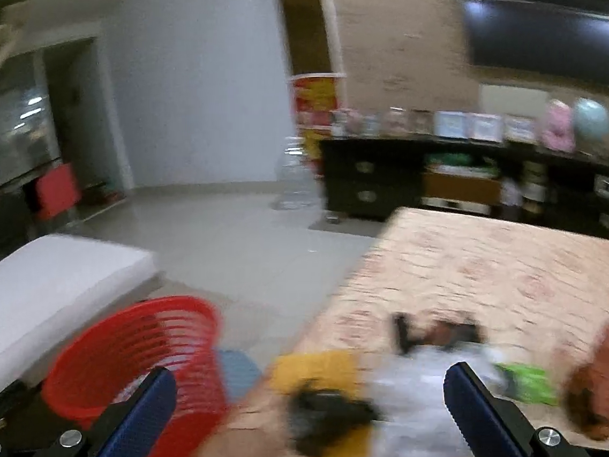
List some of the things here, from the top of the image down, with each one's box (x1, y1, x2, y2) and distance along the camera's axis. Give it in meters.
- pink toy: [542, 100, 575, 153], 0.947 m
- red chair: [35, 163, 81, 221], 1.807 m
- reddish brown object: [422, 320, 454, 348], 0.269 m
- green packet: [498, 363, 558, 406], 0.245 m

